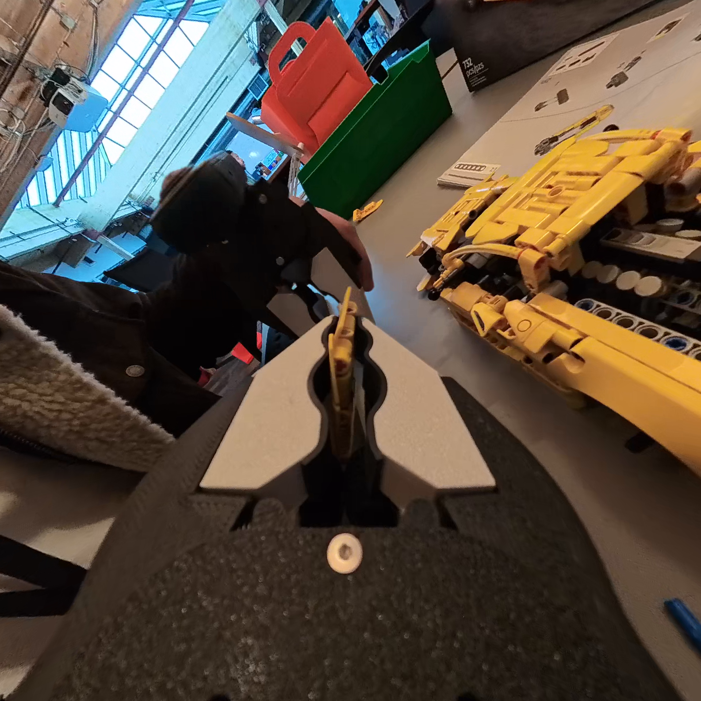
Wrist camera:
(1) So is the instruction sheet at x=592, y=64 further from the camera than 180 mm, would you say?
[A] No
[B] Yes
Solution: B
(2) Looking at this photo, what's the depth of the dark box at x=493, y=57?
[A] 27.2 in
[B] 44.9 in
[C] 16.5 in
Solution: C
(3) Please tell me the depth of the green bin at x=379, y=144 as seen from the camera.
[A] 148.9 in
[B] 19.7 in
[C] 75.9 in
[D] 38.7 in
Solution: B
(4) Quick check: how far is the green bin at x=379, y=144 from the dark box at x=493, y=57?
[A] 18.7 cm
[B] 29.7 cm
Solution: A
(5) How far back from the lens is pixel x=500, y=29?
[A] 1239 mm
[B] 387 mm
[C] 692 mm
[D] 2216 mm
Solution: B
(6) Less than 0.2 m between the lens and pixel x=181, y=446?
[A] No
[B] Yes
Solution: B
